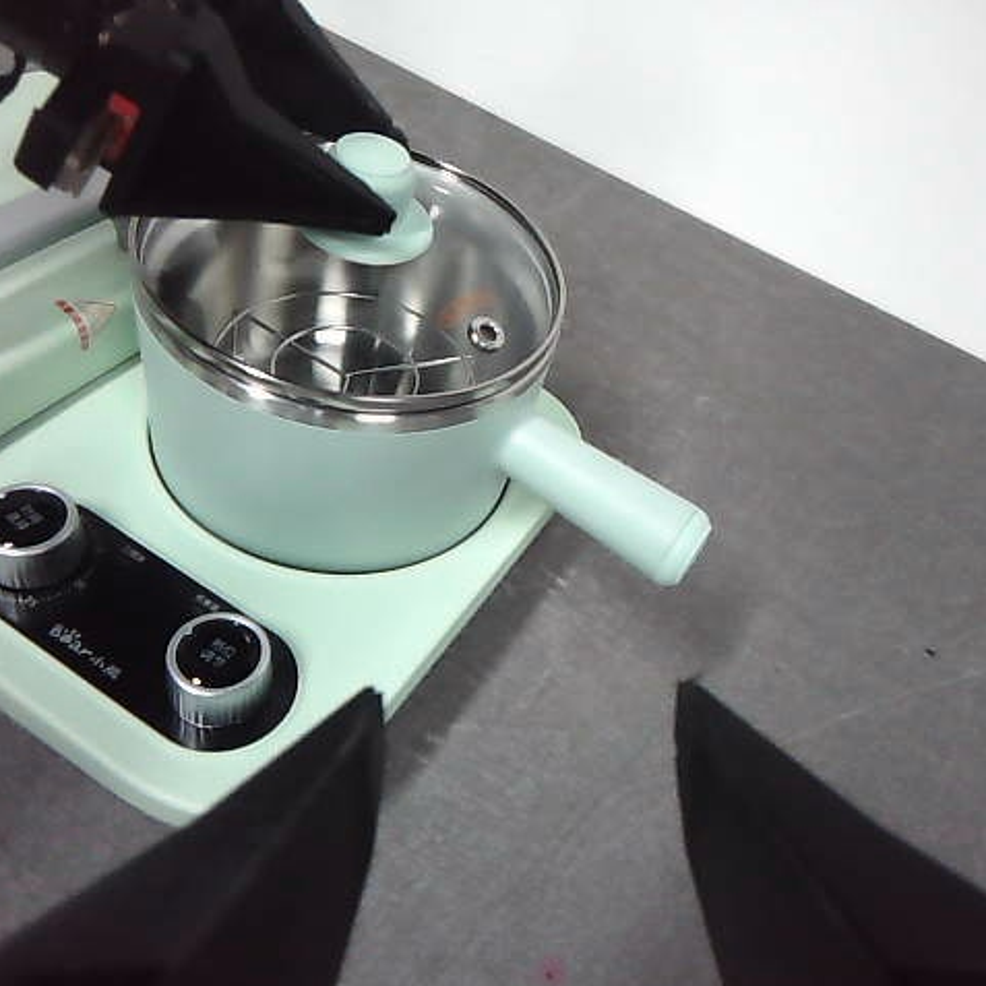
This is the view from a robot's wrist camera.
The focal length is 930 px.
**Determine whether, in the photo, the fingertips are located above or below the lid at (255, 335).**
Below.

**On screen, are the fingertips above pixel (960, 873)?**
Yes.

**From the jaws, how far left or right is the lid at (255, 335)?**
Left: 11.1cm.

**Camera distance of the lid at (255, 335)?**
38.1cm.

